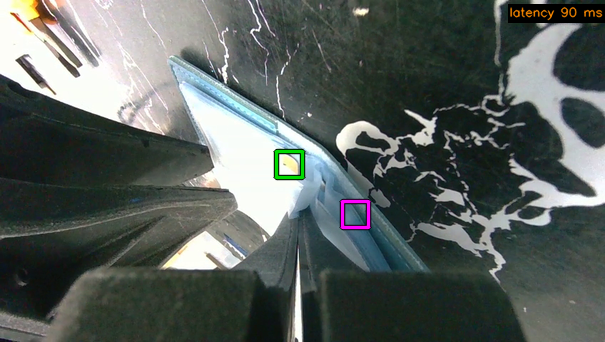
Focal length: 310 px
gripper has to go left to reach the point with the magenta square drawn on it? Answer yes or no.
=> No.
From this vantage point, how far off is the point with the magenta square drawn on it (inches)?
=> 4
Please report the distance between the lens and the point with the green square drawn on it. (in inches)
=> 5
